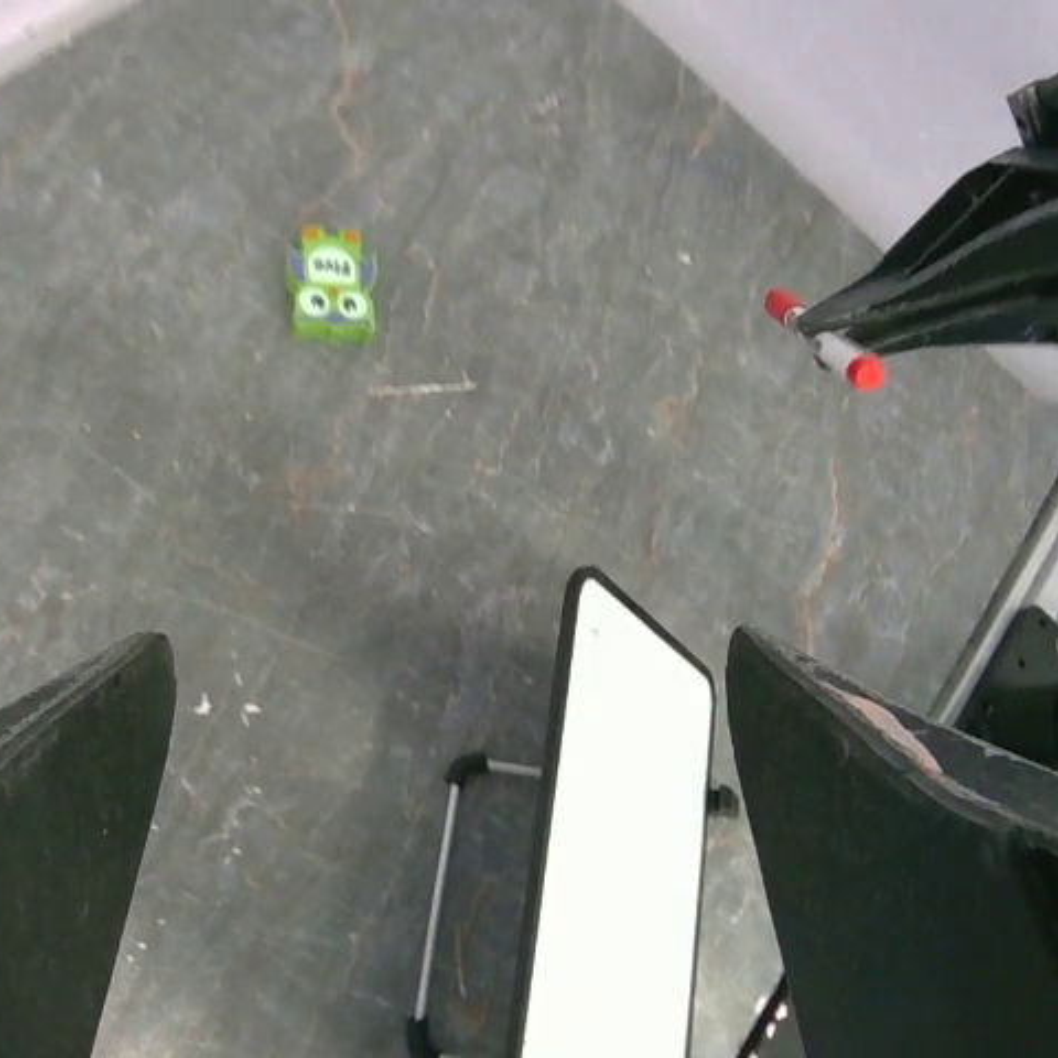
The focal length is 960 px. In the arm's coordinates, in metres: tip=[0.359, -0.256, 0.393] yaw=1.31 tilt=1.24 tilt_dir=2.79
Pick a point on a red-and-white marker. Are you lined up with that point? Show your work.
Red-and-white marker: pixel (843, 358)
Spot straight below the gripper: (259, 804)
Error right in the picture: about 0.166 m
Error up in the picture: about 0.131 m
Picture right, in the arm's axes = (cos(yaw), sin(yaw)) = (cos(1.31), sin(1.31)) = (0.258, 0.966)
Picture up, in the arm's axes = (-sin(yaw), cos(yaw)) = (-0.966, 0.258)
Move = error right * picture right + error up * picture up = 0.166 * (0.258, 0.966) + 0.131 * (-0.966, 0.258) = (-0.084, 0.194) m
New position = tip + move = (0.359, -0.256) + (-0.084, 0.194) = (0.275, -0.062) m
Distance to move = sqrt((-0.084)^2 + 0.194^2) = 0.211 m
Lined up (within 0.02 m)? 0.211 >= 0.02, so no
